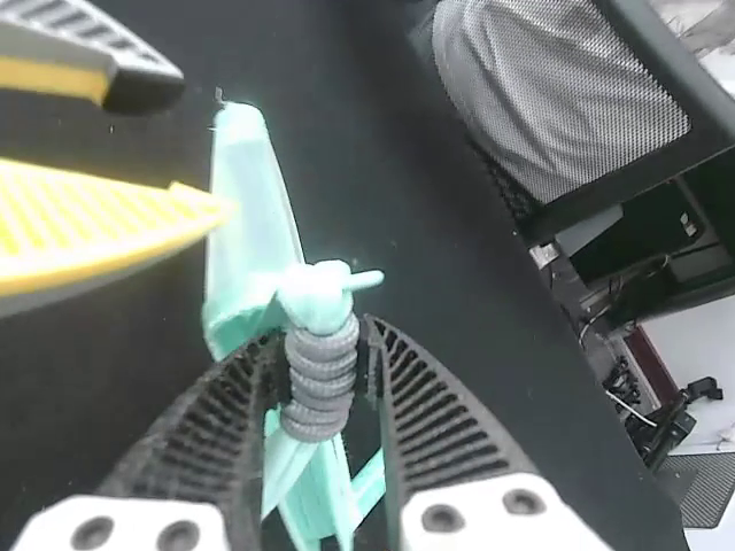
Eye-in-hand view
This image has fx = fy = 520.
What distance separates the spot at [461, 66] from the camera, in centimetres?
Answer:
75.5 cm.
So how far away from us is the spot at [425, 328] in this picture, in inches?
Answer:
15.6 in.
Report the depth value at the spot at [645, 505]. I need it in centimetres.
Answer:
44.0 cm.
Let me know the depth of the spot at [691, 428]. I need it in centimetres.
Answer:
158.2 cm.
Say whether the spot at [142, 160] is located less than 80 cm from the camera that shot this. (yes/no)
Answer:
Yes.
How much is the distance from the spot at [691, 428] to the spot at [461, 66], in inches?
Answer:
56.0 in.
